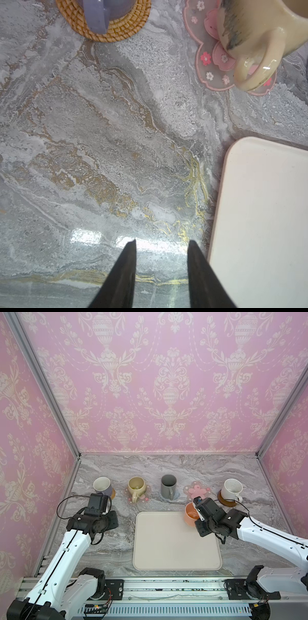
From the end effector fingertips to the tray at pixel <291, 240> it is 249 mm.
